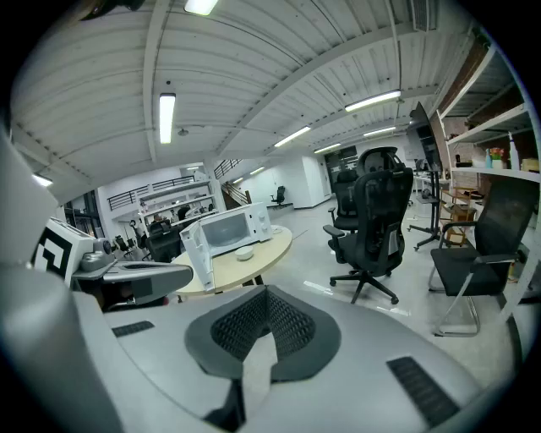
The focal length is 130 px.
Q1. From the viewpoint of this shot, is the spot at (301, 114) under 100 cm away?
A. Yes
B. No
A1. B

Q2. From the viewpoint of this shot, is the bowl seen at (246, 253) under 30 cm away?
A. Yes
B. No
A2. B

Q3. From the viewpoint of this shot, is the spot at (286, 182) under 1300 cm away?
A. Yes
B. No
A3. A

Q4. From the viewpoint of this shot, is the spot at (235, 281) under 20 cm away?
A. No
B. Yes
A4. A

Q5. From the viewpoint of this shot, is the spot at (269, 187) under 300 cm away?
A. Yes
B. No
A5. B

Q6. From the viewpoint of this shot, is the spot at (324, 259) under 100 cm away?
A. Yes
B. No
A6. B

